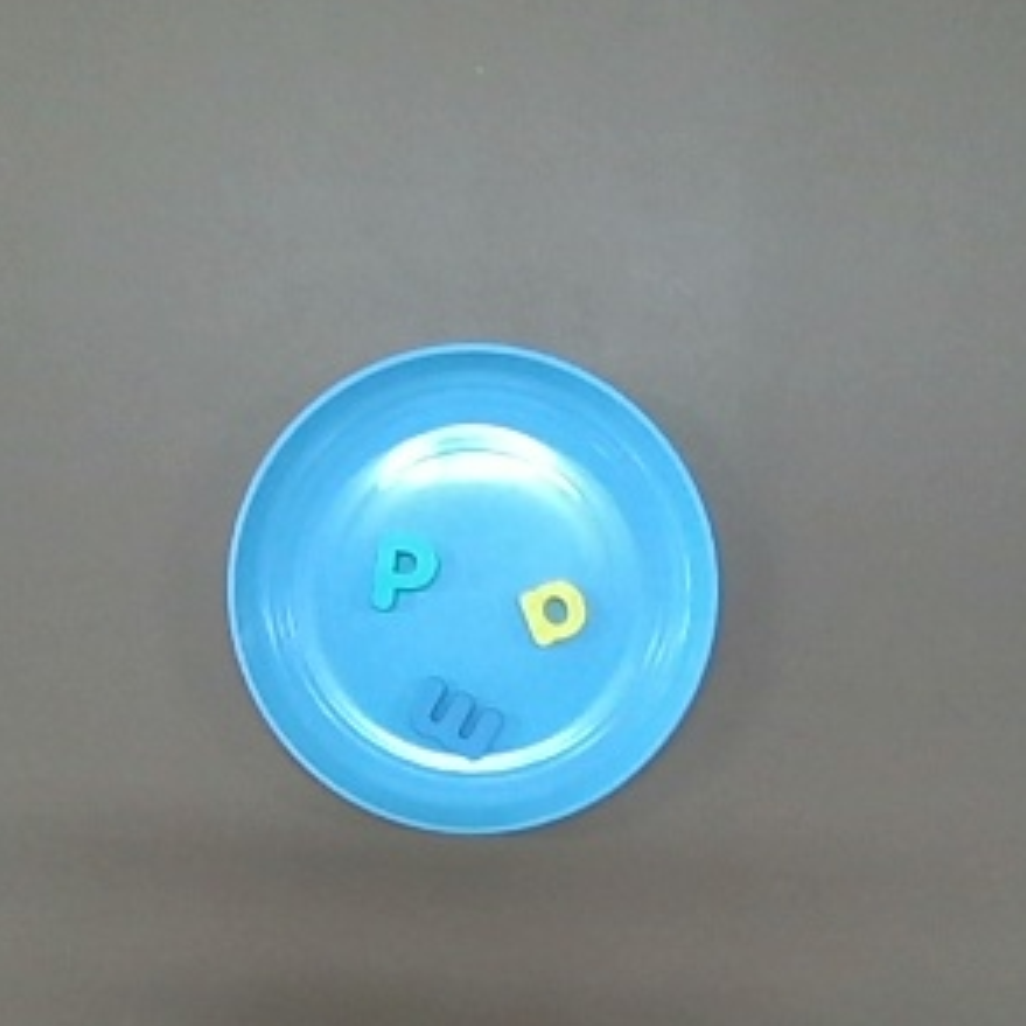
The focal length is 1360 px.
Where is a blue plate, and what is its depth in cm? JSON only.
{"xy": [337, 730], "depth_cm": 56.4}
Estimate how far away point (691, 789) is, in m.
0.58
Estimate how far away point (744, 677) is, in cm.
57.1
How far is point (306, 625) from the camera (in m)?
0.56
